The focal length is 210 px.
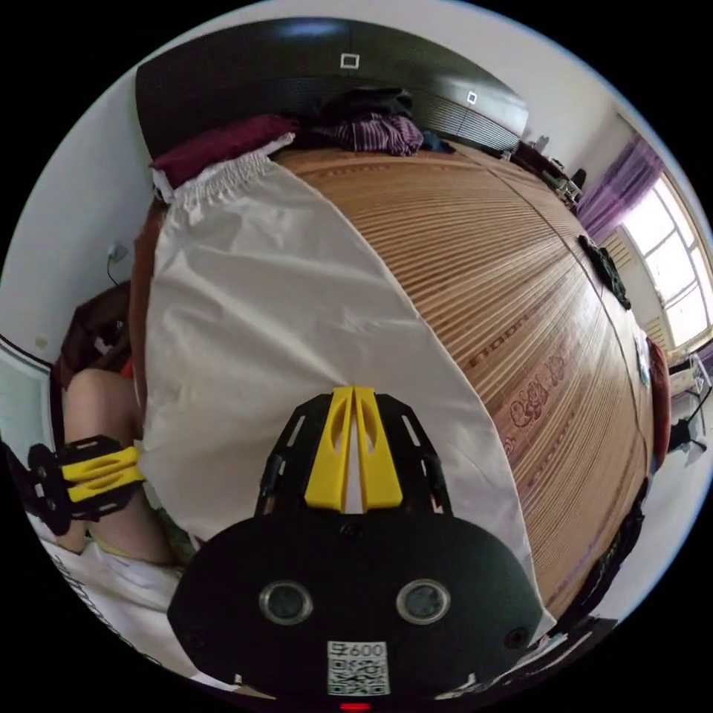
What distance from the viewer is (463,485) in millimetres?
325

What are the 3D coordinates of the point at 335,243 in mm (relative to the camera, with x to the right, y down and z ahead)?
(-35, -256, 393)

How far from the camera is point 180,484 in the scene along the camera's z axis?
10.57 inches

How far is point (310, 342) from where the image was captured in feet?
1.185

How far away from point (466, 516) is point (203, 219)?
0.911m

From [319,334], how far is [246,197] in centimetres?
44.5

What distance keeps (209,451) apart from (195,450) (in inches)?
1.17

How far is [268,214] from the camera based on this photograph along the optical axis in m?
0.395

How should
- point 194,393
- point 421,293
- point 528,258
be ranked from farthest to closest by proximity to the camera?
1. point 528,258
2. point 421,293
3. point 194,393

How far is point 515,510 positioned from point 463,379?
1.088 feet

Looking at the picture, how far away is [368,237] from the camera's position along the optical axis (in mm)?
505

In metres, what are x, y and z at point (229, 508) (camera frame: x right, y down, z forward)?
(-0.209, 0.241, 0.277)

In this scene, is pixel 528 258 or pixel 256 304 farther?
pixel 528 258

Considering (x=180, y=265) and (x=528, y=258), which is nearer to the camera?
(x=180, y=265)

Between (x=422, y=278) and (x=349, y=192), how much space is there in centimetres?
40.6

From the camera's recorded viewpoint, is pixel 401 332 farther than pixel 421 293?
No

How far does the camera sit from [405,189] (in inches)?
23.97

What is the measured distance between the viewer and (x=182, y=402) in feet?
1.001

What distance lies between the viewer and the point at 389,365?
1.189 ft

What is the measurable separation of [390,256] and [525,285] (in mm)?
511

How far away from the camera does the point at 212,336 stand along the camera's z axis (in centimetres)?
34.1

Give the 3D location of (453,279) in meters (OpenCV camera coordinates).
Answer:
(0.275, -0.237, 0.506)

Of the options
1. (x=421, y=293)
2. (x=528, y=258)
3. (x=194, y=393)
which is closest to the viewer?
(x=194, y=393)
